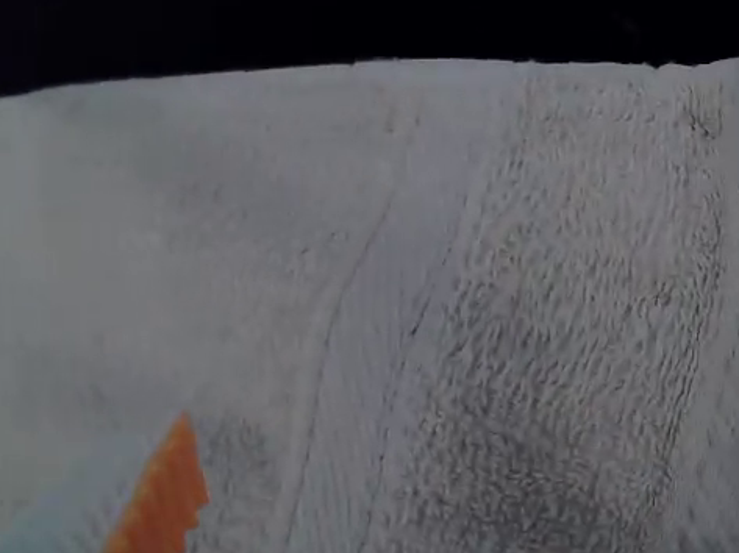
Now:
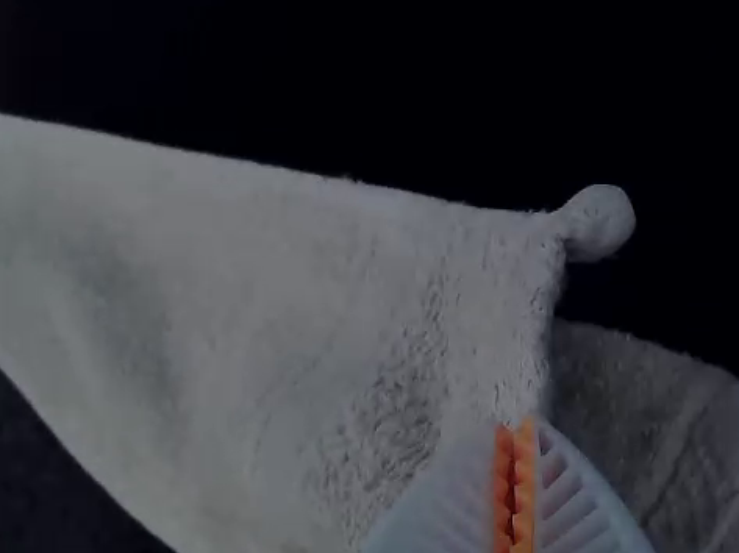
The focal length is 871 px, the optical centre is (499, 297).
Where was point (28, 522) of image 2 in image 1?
out of view
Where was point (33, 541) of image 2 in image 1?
out of view
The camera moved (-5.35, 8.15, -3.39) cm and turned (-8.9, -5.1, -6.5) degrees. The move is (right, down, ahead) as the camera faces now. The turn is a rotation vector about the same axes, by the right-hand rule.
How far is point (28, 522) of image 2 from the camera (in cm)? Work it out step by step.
Match in image 1: out of view, so can't triangulate
Estimated depth ≈ 28.2 cm
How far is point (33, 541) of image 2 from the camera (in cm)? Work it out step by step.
Match in image 1: out of view, so can't triangulate
Estimated depth ≈ 27.8 cm
